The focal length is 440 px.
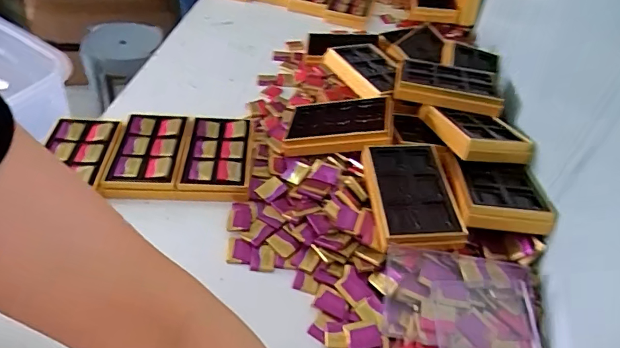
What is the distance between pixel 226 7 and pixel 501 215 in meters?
0.97

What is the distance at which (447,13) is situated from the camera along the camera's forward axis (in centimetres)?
112.9

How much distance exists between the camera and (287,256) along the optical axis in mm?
600

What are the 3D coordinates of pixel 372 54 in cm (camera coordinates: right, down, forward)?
(12.5, -24.0, 88.4)

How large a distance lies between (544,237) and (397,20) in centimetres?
83.4

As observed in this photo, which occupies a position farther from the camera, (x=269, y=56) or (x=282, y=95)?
(x=269, y=56)

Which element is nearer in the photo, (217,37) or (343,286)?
(343,286)

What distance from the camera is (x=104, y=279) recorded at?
0.727 ft

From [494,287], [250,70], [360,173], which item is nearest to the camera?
[494,287]

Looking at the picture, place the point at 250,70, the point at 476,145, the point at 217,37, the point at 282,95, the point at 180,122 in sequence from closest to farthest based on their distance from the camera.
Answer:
the point at 476,145
the point at 180,122
the point at 282,95
the point at 250,70
the point at 217,37

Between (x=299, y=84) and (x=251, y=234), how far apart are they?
1.323ft

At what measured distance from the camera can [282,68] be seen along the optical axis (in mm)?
966

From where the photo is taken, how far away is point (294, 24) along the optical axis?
113.7cm

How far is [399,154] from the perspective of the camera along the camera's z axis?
0.65 meters

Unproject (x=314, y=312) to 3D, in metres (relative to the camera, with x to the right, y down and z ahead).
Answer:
(0.005, 0.173, 0.547)

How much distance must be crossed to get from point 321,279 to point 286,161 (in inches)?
8.77

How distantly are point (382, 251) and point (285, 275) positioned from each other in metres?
0.13

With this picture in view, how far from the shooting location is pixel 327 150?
0.70 meters

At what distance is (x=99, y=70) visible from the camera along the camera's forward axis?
1618mm

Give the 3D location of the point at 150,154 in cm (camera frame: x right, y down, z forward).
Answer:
(-24.9, -3.1, 68.7)

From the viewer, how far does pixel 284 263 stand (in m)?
0.60

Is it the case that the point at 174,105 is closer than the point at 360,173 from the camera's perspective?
No

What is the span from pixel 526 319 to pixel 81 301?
0.49 metres
